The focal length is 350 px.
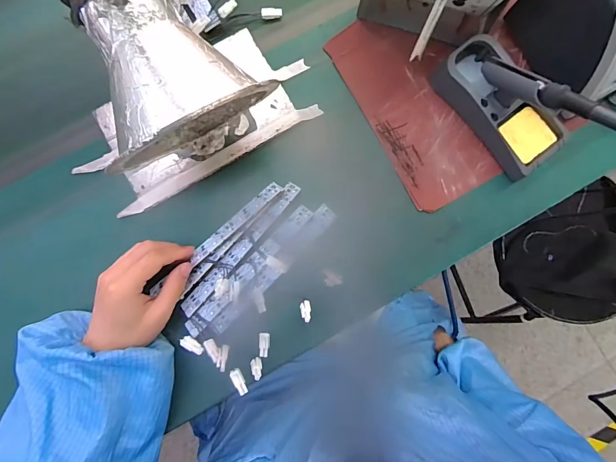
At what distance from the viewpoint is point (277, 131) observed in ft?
1.427

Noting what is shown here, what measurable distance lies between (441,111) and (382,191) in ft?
0.422

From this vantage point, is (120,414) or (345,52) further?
(345,52)

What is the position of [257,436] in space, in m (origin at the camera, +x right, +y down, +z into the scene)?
(-0.061, 0.248, 0.428)

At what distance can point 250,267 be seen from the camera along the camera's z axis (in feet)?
1.343

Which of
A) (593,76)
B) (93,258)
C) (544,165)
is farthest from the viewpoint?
(93,258)

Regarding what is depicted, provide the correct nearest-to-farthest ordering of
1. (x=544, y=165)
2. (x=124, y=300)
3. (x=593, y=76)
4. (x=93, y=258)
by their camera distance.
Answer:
1. (x=124, y=300)
2. (x=593, y=76)
3. (x=544, y=165)
4. (x=93, y=258)

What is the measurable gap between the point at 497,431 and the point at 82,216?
2.006 feet

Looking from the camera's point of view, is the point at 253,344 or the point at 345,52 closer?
the point at 253,344

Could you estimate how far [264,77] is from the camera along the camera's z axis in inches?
17.17

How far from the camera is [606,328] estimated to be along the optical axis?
1160 mm

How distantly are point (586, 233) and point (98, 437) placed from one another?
0.876m

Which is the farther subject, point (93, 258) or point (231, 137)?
point (93, 258)

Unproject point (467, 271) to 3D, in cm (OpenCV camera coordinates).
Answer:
(52.6, 13.3, 116.7)

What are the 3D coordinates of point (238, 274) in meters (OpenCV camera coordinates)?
(-0.079, 0.050, 0.407)

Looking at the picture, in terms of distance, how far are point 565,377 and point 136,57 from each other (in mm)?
1435

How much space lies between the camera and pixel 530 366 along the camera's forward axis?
1.146 metres

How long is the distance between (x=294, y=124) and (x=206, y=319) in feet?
0.833

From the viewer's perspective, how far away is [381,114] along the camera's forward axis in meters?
0.444

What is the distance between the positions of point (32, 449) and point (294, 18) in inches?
21.58

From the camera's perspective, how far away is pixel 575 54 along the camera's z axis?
0.391 meters

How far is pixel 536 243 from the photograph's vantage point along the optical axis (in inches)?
29.00

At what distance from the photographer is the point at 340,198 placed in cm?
42.9
